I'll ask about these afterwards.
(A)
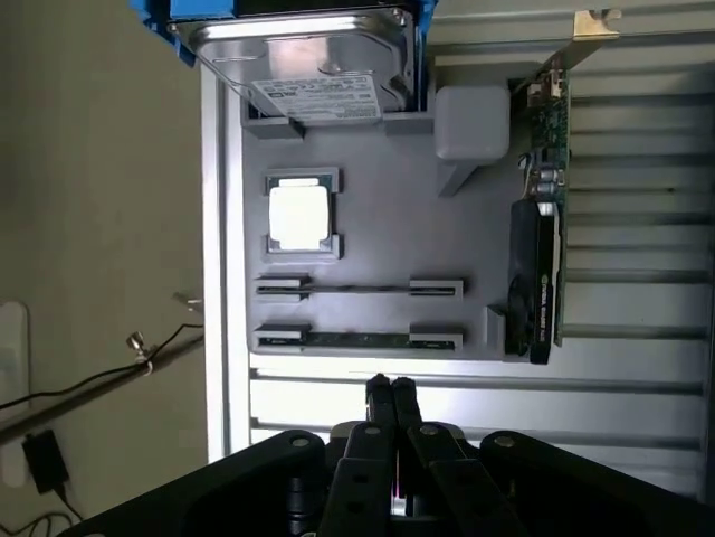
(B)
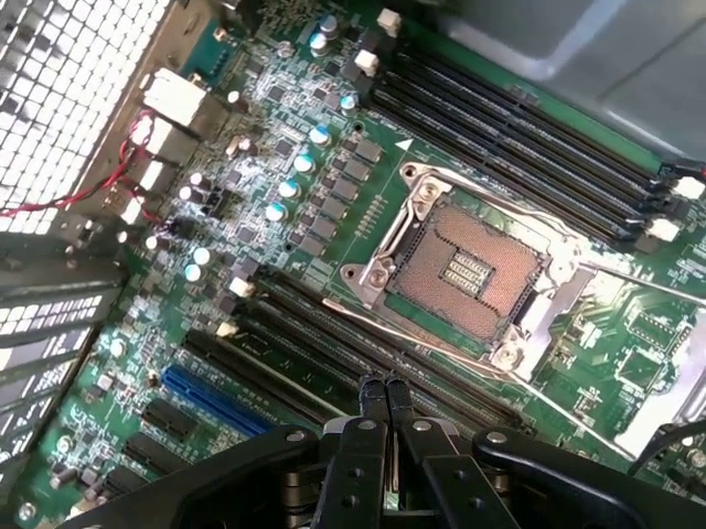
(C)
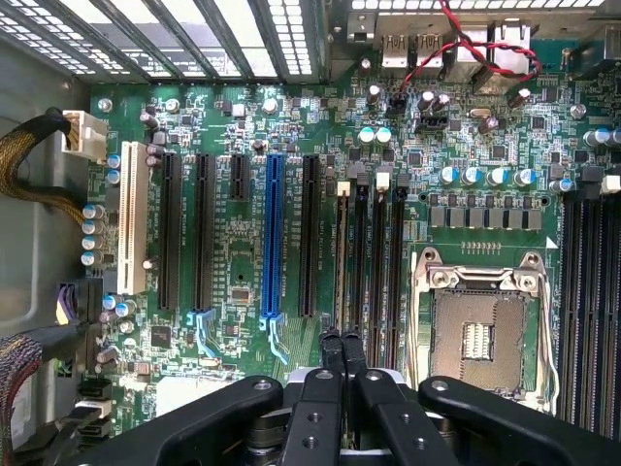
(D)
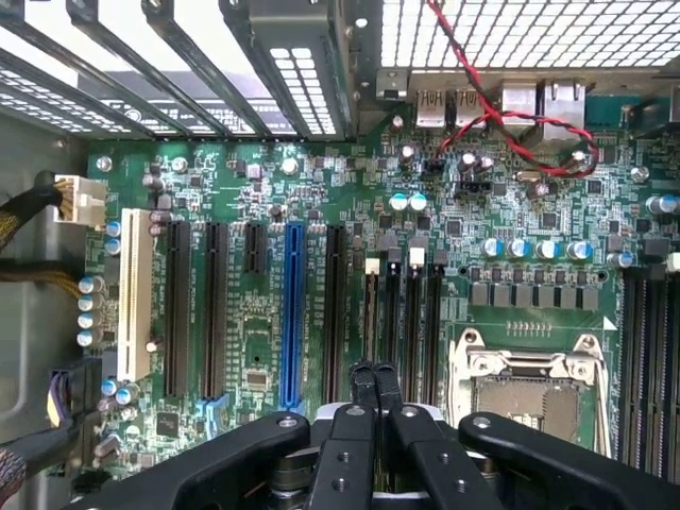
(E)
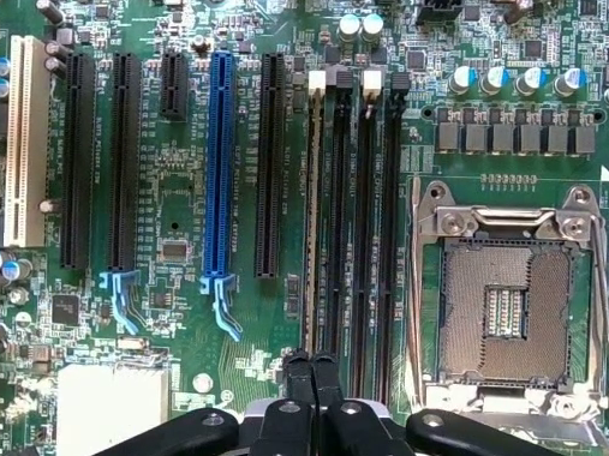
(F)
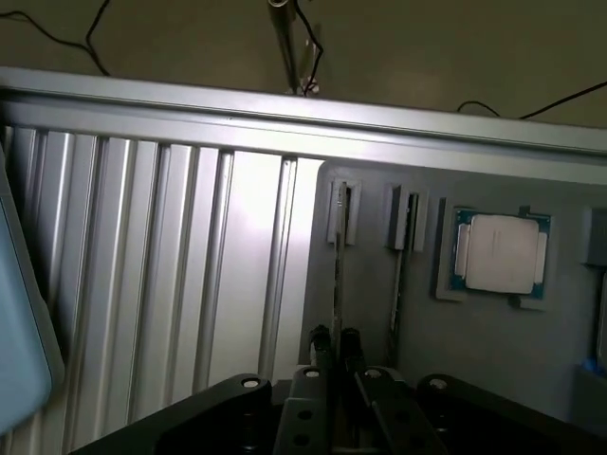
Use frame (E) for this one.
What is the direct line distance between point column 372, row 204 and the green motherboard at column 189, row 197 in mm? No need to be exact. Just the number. 76
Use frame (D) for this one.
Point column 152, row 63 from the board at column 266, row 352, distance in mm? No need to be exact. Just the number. 140
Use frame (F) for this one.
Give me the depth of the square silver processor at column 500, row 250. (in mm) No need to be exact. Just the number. 201
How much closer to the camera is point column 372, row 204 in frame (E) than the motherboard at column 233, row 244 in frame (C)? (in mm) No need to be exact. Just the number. 31
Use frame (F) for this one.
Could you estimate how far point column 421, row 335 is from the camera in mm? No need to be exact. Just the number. 215
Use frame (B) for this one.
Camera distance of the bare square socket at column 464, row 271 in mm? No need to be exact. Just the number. 204
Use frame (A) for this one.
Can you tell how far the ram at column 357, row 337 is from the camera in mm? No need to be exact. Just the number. 312
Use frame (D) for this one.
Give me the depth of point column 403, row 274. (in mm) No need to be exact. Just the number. 208
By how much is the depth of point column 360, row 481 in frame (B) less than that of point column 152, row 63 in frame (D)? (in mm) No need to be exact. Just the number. 51
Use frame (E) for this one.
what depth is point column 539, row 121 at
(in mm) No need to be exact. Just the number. 195
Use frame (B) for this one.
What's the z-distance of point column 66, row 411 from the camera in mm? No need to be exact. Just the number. 223
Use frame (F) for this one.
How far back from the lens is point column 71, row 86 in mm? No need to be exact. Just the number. 230
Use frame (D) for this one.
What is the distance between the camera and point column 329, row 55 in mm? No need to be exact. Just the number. 121
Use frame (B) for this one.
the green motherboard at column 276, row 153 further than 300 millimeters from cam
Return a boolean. False
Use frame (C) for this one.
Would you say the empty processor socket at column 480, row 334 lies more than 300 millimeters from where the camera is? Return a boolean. False
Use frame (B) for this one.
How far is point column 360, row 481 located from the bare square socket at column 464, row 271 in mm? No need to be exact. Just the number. 138
